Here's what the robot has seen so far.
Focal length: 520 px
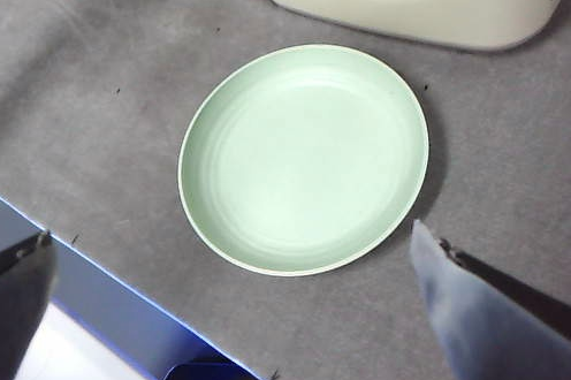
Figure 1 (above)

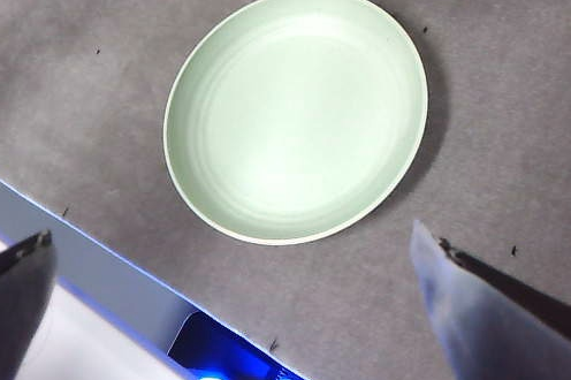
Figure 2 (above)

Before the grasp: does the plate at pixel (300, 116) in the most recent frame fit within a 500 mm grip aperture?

Yep

